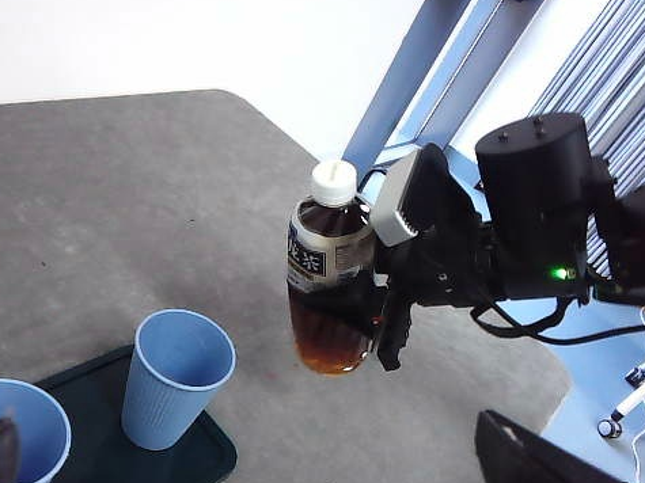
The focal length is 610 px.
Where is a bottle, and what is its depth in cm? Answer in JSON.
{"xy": [330, 236], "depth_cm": 46.8}
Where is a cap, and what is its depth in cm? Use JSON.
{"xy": [334, 175], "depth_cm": 45.4}
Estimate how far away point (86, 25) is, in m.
0.88
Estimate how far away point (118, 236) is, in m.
0.76
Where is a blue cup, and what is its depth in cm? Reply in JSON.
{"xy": [182, 361], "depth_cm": 55.5}
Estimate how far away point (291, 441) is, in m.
0.63
